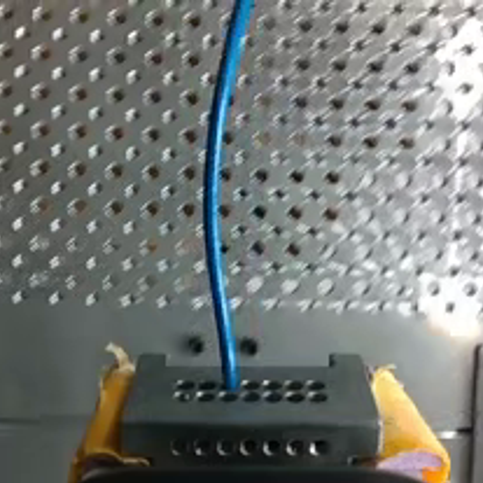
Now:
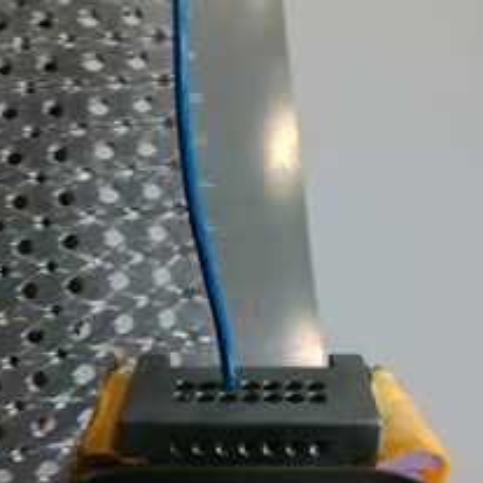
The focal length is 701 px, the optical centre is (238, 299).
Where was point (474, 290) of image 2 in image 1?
out of view
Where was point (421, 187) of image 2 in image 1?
out of view
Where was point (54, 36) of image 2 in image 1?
out of view
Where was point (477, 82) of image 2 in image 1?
out of view
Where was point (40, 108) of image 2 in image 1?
out of view
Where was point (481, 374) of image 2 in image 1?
out of view
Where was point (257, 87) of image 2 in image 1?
out of view
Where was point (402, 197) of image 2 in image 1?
out of view
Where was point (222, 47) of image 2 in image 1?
out of view
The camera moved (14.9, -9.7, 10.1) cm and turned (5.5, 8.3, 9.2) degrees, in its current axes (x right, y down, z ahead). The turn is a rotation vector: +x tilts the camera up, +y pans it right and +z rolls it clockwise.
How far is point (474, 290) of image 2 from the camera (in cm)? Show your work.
Same point in image 1: out of view, so can't triangulate
Estimated depth ≈ 35.9 cm
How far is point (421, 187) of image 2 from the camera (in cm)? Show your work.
Same point in image 1: out of view, so can't triangulate
Estimated depth ≈ 35.3 cm
